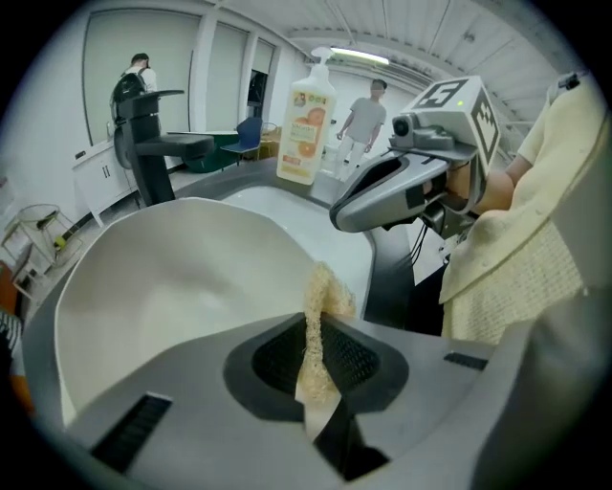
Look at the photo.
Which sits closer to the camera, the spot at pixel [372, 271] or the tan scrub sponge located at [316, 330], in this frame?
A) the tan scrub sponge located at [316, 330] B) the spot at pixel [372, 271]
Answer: A
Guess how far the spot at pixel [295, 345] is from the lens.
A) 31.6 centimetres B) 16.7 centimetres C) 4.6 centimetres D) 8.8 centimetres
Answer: D
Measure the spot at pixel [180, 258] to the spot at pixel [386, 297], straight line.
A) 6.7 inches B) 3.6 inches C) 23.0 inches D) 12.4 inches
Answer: D
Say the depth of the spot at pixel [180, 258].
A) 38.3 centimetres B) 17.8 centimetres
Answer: B
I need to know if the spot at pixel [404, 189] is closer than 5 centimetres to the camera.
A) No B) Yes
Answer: A
